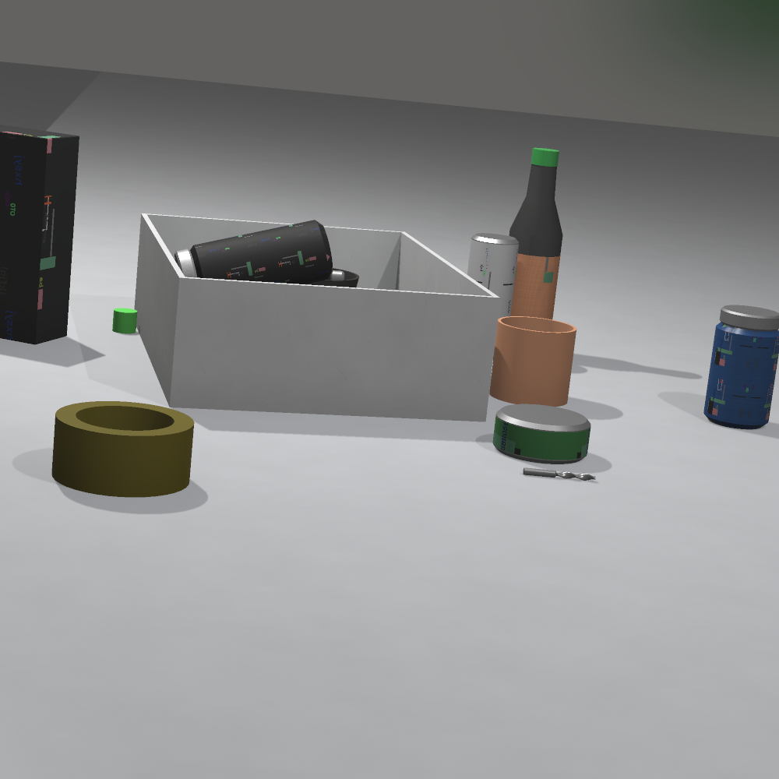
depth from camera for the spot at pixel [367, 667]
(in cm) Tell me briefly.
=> Around 109 cm.
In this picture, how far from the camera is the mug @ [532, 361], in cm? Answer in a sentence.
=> It's roughly 181 cm from the lens.
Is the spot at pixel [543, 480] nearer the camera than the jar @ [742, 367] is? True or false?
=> True.
